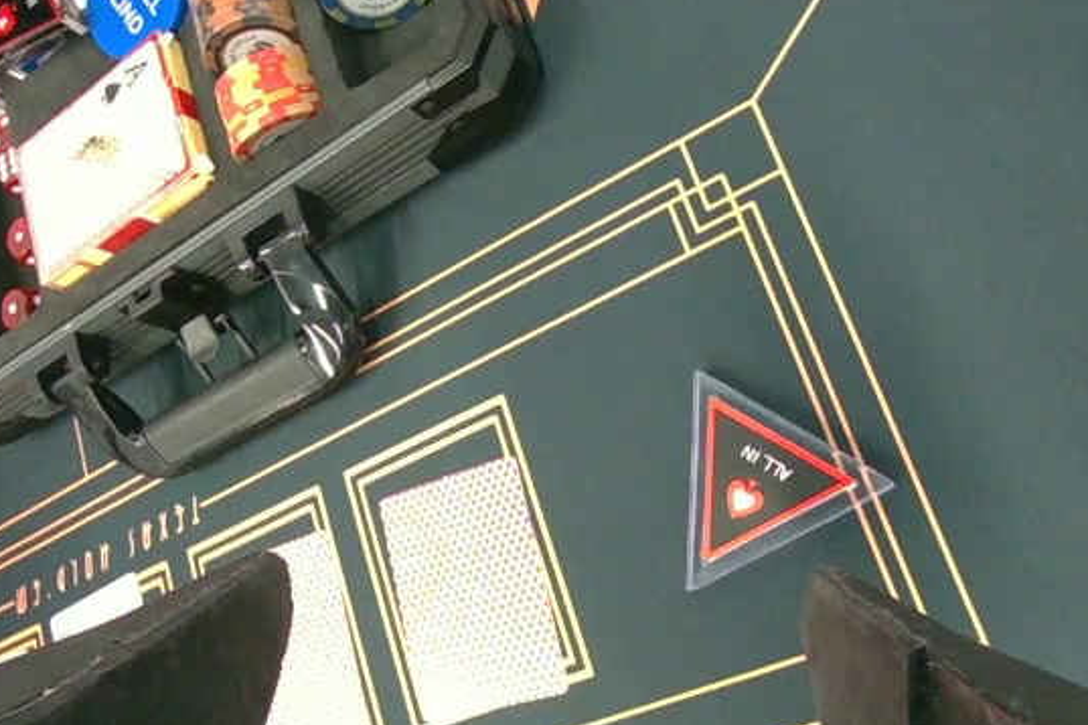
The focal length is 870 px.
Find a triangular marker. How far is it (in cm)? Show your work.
Location: (779, 485)
Edges: (694, 481), (890, 489)
Span in the image = sqrt((890 - 694)^2 + (489 - 481)^2) = 196 px
Physical span: about 6.0 cm
Distance = focal length * physical span / span in the image = 870 * 6.0 / 196 = 26.6 cm
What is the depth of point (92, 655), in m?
0.10
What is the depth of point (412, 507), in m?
0.34
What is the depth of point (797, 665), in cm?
27.3
